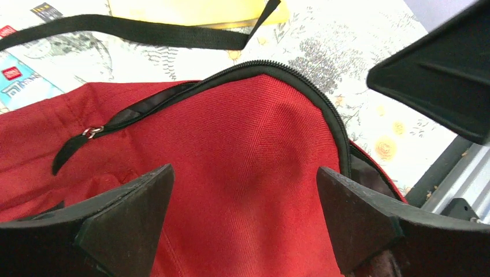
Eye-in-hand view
Seen in this image, does the gripper lie right or left of the black zipper at (96, 132)?
(a) left
(b) right
Answer: b
which way does the bag at (244, 128) move in the image to get to the black strap at (155, 34), up or down?
(a) down
(b) up
Answer: b
Imagine sliding the black strap at (155, 34) to where the black zipper at (96, 132) is: how far left/right, up/down and forward/back does it go, by the camera's axes?
(a) 0.026 meters left, 0.110 meters up, 0.066 meters back
(b) 0.026 meters right, 0.110 meters down, 0.066 meters back
(c) 0.026 meters right, 0.110 meters up, 0.066 meters back
(d) 0.026 meters left, 0.110 meters down, 0.066 meters back
Answer: d
Does a forward translation of 0.009 meters carry the gripper's fingertips past the point level with the bag at (244, 128)?
(a) Yes
(b) No
Answer: b
In this photo, with respect to the black strap at (155, 34), does the bag at (244, 128) appear left or right?
(a) right
(b) left
Answer: a
